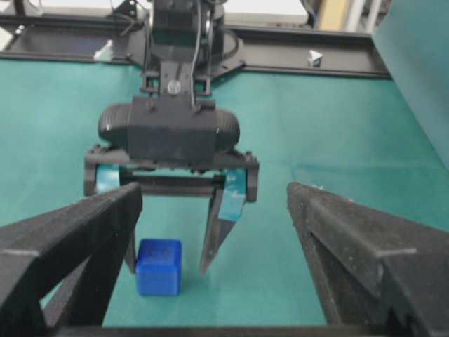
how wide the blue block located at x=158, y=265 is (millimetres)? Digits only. 39
